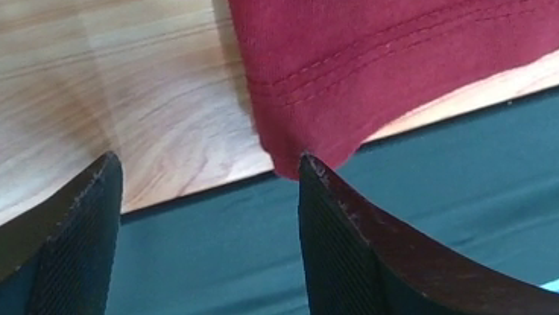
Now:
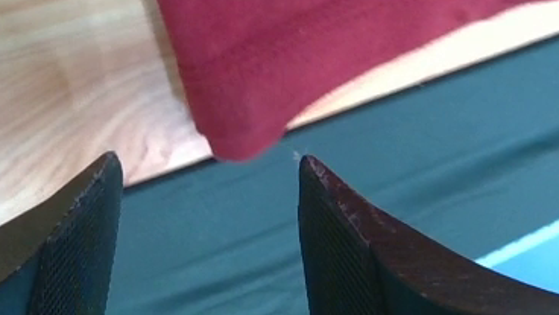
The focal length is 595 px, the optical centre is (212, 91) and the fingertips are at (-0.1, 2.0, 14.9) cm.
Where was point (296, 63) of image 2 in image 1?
[378, 79]
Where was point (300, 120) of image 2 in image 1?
[374, 138]
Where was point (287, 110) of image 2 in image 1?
[363, 128]
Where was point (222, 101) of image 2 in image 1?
[292, 117]
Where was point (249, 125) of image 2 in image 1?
[318, 142]
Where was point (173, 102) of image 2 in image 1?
[239, 114]
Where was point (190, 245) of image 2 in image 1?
[244, 257]
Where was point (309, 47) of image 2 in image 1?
[394, 63]
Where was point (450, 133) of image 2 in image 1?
[537, 154]
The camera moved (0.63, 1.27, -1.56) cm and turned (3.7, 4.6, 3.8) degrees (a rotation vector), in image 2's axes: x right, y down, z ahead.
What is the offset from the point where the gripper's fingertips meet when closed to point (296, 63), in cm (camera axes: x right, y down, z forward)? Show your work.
In image 1: (378, 79)
Lens distortion: small
With the camera's turn undone = (378, 79) rotated by (-3.7, -4.6, -3.8) degrees = (328, 108)
Shift in y = 108 - 63 = 45 px
Pixels from centre = 108 - 91 = 17 px
Depth = (focal length * move down - pixels from centre * move ahead) / shift = (595 * 1.27 - 17 * (-1.56)) / 45 = (755.65 - (-26.52)) / 45 = 782.17 / 45 = 17.4 cm
Right of the camera = (x - centre x) * depth / focal length = (296 - 212) * 17.4 / 595 = 2.5 cm
Down from the camera = (y - centre y) * depth / focal length = (63 - 91) * 17.4 / 595 = -0.8 cm
Offset = (right, down, depth) - fingertips = (2.5, -0.8, 17.4) - (-0.1, 2.0, 14.9) = (2.6, -2.8, 2.5) cm
Between the fingers? no
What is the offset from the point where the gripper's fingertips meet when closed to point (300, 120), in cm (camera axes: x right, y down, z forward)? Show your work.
In image 1: (374, 138)
Lens distortion: small
With the camera's turn undone = (374, 138) rotated by (-3.7, -4.6, -3.8) degrees = (329, 166)
Shift in y = 166 - 120 = 46 px
Pixels from centre = 166 - 91 = 75 px
Depth = (focal length * move down - pixels from centre * move ahead) / shift = (595 * 1.27 - 75 * (-1.56)) / 46 = (755.65 - (-117)) / 46 = 872.65 / 46 = 19.0 cm
Right of the camera = (x - centre x) * depth / focal length = (300 - 212) * 19.0 / 595 = 2.8 cm
Down from the camera = (y - centre y) * depth / focal length = (120 - 91) * 19.0 / 595 = 0.9 cm
Offset = (right, down, depth) - fingertips = (2.8, 0.9, 19.0) - (-0.1, 2.0, 14.9) = (2.9, -1.1, 4.1) cm
Between the fingers? no
